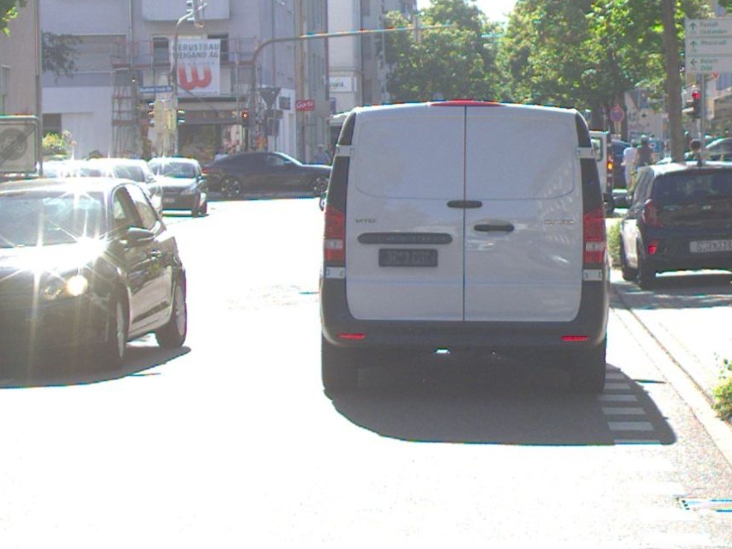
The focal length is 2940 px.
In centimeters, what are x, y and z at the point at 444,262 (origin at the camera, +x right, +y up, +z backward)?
(48, 7, -1827)

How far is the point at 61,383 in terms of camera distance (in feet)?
66.5

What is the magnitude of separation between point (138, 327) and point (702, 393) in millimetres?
4863

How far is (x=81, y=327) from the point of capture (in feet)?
71.1

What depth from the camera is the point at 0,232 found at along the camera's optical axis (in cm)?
2381

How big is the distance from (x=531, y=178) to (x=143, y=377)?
13.0ft

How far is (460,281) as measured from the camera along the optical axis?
18161 mm

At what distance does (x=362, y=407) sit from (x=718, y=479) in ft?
13.2

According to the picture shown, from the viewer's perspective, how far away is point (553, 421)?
17068mm

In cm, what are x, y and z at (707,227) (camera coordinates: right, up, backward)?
(403, 55, -3465)

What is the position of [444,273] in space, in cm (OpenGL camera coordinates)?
(49, 1, -1818)

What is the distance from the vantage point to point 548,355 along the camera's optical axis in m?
19.1

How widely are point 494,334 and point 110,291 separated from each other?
190 inches

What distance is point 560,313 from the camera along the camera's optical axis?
59.5ft

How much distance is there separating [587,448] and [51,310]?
6.85 metres

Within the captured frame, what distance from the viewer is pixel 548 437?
638 inches

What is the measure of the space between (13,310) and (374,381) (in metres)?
4.05

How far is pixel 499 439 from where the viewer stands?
16.0 metres
